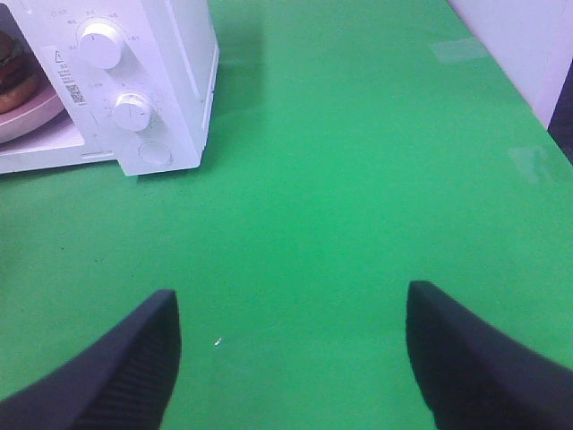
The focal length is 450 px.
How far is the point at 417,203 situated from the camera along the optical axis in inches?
18.32

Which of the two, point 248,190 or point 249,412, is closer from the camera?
point 249,412

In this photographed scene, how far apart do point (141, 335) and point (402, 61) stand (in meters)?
0.641

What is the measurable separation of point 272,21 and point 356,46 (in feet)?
0.582

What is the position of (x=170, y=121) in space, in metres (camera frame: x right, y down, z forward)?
(-0.125, -0.082, 0.481)

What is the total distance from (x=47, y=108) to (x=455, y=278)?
0.510 metres

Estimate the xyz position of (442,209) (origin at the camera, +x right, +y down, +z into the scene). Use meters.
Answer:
(0.158, 0.011, 0.456)

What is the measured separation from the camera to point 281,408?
1.113 feet

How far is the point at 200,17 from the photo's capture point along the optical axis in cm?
59.4

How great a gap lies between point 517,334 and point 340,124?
314mm

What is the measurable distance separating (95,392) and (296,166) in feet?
1.523

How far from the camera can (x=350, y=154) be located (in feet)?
1.736

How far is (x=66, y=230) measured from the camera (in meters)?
0.498

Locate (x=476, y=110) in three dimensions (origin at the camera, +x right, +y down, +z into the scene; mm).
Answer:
(235, -108, 559)

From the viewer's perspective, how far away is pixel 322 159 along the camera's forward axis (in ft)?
1.733

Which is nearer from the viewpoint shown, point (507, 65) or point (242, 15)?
point (507, 65)

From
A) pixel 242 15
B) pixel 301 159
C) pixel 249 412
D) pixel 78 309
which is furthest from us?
pixel 242 15

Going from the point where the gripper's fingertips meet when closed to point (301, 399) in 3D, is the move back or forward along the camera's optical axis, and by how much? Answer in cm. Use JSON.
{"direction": "forward", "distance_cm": 22.2}

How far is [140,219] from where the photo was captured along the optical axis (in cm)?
49.9

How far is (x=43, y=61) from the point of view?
1.399 feet

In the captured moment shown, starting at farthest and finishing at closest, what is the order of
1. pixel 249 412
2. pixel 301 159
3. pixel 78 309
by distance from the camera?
pixel 301 159 → pixel 78 309 → pixel 249 412

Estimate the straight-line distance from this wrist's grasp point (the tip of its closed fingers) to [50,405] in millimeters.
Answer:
65

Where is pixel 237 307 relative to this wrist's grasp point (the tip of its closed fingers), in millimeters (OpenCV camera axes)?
(-45, 68, 284)

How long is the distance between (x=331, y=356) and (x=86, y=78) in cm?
34.5

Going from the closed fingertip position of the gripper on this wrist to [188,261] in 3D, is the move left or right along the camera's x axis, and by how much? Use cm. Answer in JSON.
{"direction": "left", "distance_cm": 9.9}

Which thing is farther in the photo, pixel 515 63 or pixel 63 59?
pixel 515 63

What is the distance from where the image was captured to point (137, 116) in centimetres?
45.8
